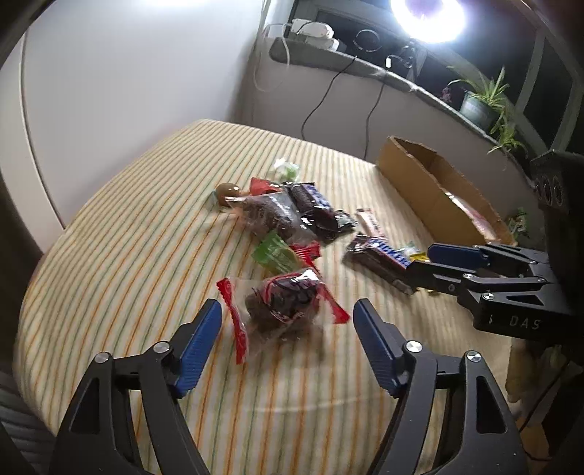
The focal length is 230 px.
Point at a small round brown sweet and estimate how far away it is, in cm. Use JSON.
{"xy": [223, 190], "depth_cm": 19.9}
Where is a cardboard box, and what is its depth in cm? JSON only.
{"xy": [422, 175], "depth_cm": 26.2}
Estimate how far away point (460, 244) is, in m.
0.219
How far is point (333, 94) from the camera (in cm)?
52.4
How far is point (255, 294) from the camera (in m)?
0.124
